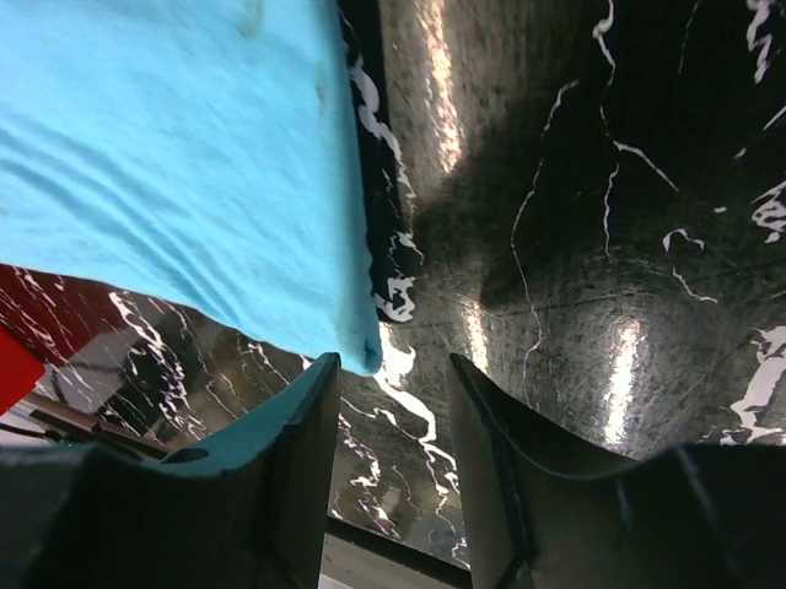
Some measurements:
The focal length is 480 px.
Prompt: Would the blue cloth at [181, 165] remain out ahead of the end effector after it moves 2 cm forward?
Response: yes

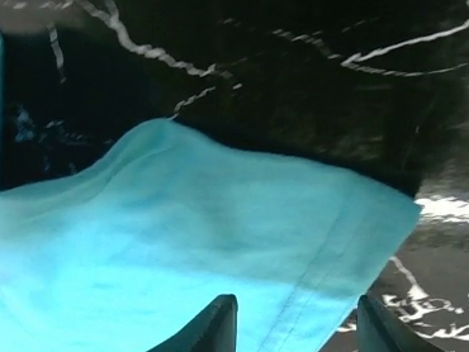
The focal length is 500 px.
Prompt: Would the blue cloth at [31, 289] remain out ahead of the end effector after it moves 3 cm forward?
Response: no

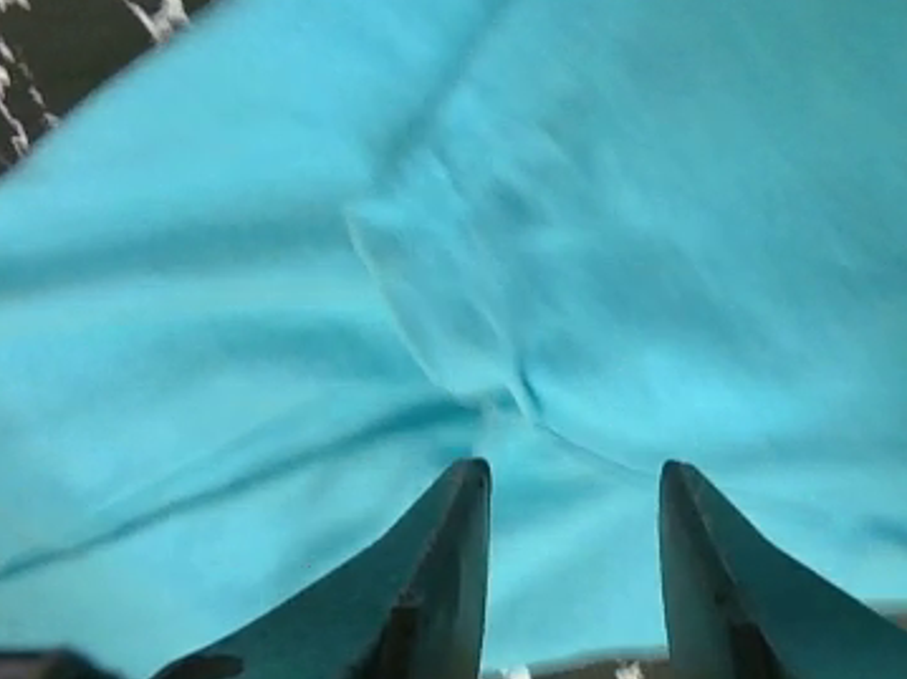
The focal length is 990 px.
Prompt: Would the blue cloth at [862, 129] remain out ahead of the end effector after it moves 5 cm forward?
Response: yes

